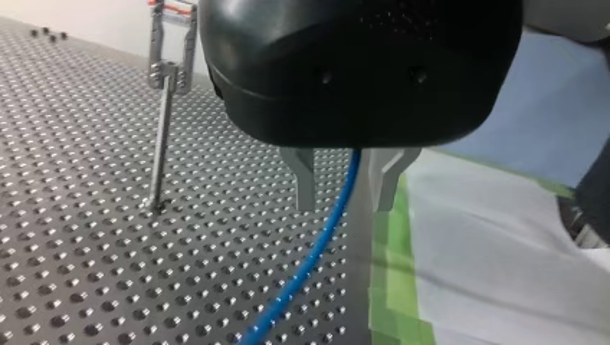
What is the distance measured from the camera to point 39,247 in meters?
0.304

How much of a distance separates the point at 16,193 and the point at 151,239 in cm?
11.5

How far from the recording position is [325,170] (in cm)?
53.8

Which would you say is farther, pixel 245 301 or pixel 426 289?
pixel 426 289

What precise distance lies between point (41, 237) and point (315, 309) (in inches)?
8.00

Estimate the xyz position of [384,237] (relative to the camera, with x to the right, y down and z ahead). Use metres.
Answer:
(0.075, 0.052, 0.437)

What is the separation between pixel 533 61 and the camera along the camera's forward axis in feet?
3.353

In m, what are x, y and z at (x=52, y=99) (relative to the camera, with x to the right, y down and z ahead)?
(-0.296, -0.099, 0.505)

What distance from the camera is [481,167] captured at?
0.699 metres

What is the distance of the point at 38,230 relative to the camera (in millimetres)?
317

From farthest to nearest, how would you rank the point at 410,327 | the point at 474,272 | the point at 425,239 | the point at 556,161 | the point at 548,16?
the point at 548,16, the point at 556,161, the point at 425,239, the point at 474,272, the point at 410,327

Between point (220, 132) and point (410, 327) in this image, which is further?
point (220, 132)

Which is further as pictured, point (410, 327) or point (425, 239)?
point (425, 239)

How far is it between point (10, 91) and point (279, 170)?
0.317 m

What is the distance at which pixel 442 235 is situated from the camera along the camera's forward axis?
18.62 inches

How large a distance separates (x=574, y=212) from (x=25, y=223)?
0.742m

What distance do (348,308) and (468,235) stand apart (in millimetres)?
219

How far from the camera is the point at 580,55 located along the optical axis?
1029 mm

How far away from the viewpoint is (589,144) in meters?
0.863

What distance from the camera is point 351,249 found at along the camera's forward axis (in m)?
0.403

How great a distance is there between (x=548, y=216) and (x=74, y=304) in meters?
0.618

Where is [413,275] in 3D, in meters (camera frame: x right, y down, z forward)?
(0.093, 0.080, 0.394)

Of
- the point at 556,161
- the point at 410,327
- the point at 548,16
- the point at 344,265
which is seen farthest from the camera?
the point at 548,16
